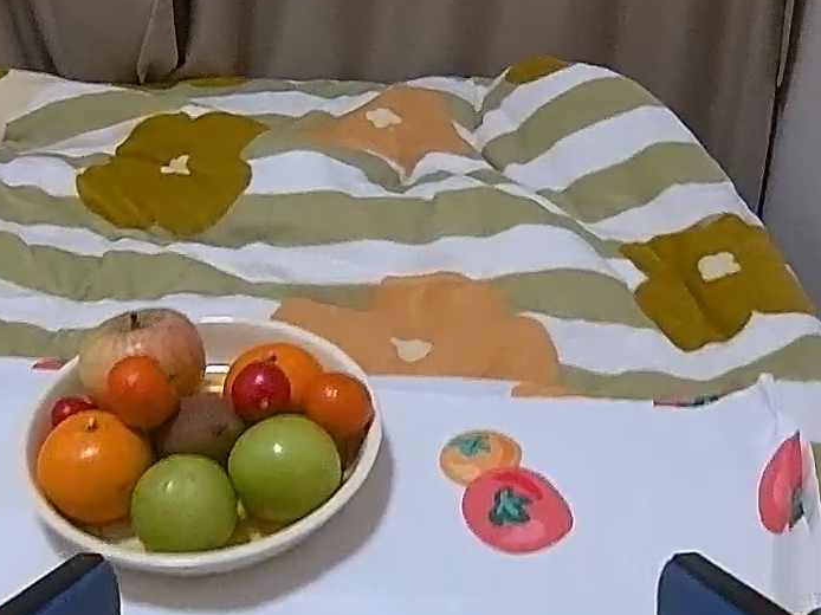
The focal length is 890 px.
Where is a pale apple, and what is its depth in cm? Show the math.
Position in the image: (161, 335)
Opposite edges: (78, 356), (203, 352)
Apparent span = sqrt((203 - 78)^2 + (356 - 352)^2) = 125 px
Physical span: about 7.2 cm
Depth = focal length * physical span / apparent span = 890 * 7.2 / 125 = 51.3 cm
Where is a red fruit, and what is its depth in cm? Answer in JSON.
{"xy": [779, 494], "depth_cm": 45.3}
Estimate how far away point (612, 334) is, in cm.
87.5
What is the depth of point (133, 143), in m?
1.201
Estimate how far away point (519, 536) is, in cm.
45.5
